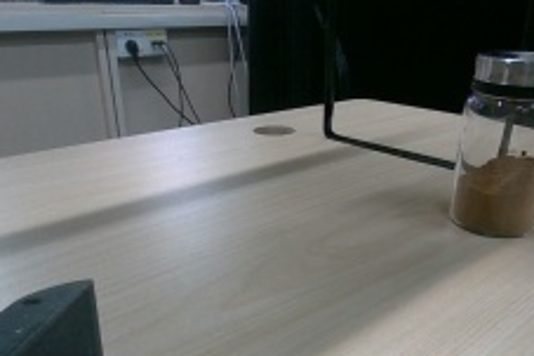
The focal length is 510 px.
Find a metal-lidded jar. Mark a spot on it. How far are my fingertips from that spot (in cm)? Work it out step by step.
Where the fingertips would meet: pixel (349, 291), depth ≈ 11.4 cm
Metal-lidded jar: pixel (516, 107), depth ≈ 29.4 cm
Ahead = object depth - fingertip depth = 29.4 - 11.4 = 18.0 cm
Right of the fingertips ≈ 11.2 cm
Down from the fingertips ≈ -9.4 cm
Distance = sqrt(ahead^2 + right^2 + down^2) = sqrt(18.0^2 + 11.2^2 + (-9.4)^2) = 23.2 cm
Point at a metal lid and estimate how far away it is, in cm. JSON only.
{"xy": [523, 69], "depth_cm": 28.5}
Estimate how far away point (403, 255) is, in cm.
30.5
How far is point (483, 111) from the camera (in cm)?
30.7
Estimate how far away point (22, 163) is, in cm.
46.3
